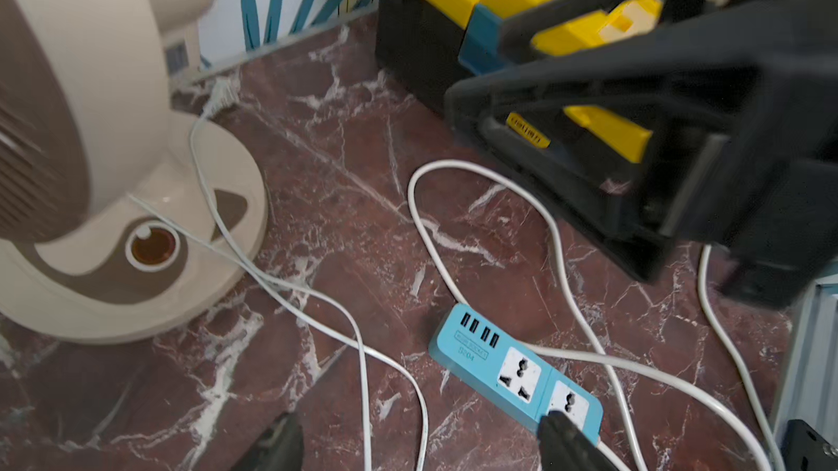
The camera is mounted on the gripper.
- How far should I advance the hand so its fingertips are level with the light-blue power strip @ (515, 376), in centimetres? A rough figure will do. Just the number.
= 16
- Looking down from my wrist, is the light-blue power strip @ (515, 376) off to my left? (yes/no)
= No
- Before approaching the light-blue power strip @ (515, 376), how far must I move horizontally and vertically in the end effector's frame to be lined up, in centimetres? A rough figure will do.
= right: 9 and down: 17
